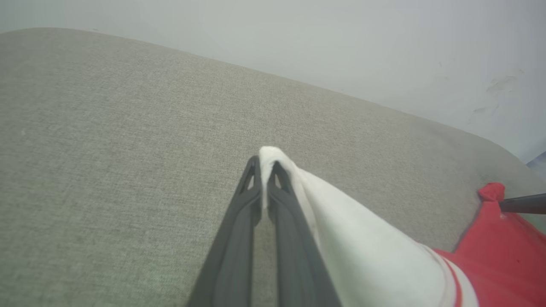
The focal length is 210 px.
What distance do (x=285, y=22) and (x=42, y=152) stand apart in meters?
0.487

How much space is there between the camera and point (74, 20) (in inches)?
17.93

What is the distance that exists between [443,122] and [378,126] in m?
0.542

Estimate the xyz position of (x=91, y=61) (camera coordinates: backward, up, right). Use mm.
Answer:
(-249, 106, -222)

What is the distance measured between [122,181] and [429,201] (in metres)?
0.298

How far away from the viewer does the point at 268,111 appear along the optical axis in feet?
0.873

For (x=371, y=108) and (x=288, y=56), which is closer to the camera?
(x=371, y=108)

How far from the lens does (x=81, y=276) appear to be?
4.19 inches

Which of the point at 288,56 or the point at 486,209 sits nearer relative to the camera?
the point at 486,209

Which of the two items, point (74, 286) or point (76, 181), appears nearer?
point (74, 286)

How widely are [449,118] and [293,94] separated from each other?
65.3cm

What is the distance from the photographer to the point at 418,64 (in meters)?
0.552

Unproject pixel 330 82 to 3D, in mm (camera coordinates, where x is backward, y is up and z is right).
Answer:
(-578, 181, 165)

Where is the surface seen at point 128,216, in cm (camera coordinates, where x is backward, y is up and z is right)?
(-13.3, -4.6, -9.3)

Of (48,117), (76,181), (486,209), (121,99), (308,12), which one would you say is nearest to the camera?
(76,181)

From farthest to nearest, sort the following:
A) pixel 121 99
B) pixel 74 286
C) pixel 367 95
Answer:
pixel 367 95 → pixel 121 99 → pixel 74 286

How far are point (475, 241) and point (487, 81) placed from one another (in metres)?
0.652

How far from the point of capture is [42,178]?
0.133 meters

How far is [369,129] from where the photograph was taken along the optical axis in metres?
0.311

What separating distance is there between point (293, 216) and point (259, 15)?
1.680 feet

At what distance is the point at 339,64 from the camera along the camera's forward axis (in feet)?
1.795

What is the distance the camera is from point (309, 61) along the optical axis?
0.540 meters

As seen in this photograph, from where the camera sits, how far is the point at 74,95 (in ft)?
0.642
